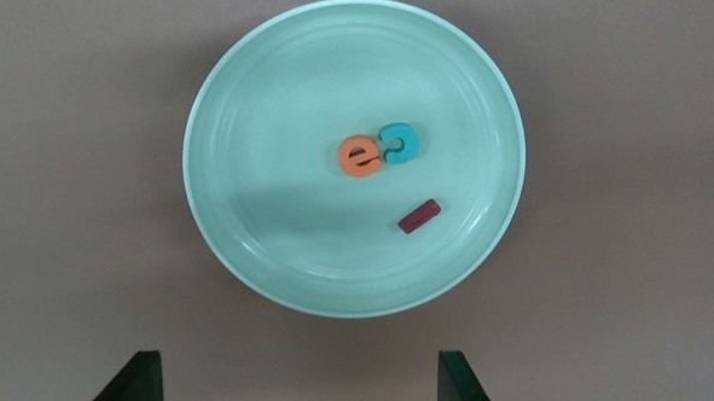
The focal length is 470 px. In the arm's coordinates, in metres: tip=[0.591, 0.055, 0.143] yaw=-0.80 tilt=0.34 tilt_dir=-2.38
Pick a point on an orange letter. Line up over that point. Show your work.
Orange letter: pixel (358, 153)
Spot straight below the gripper: (314, 189)
Offset right in the image ≈ 0.028 m
Offset up in the image ≈ 0.024 m
Image right, in the arm's axes = (cos(yaw), sin(yaw)) = (cos(-0.80), sin(-0.80)) = (0.697, -0.717)
Image up, in the arm's axes = (-sin(yaw), cos(yaw)) = (0.717, 0.697)
Move = offset right × image right + offset up × image up = 0.028 × (0.697, -0.717) + 0.024 × (0.717, 0.697) = (0.037, -0.003) m
Target = tip + move = (0.591, 0.055) + (0.037, -0.003) = (0.628, 0.052) m
Distance to move = √(0.037² + (-0.003)²) = 0.037 m
Lined up already (within 0.02 m)? 0.037 ≥ 0.02, so no
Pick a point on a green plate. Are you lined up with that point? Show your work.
Green plate: pixel (331, 70)
Spot straight below the gripper: (314, 189)
Offset right in the image ≈ 0.012 m
Offset up in the image ≈ 0.073 m
Image right, in the arm's axes = (cos(yaw), sin(yaw)) = (cos(-0.80), sin(-0.80)) = (0.697, -0.717)
Image up, in the arm's axes = (-sin(yaw), cos(yaw)) = (0.717, 0.697)
Move = offset right × image right + offset up × image up = 0.012 × (0.697, -0.717) + 0.073 × (0.717, 0.697) = (0.061, 0.042) m
Target = tip + move = (0.591, 0.055) + (0.061, 0.042) = (0.652, 0.097) m
Distance to move = √(0.061² + 0.042²) = 0.074 m
Lined up (within 0.02 m)? 0.074 ≥ 0.02, so no
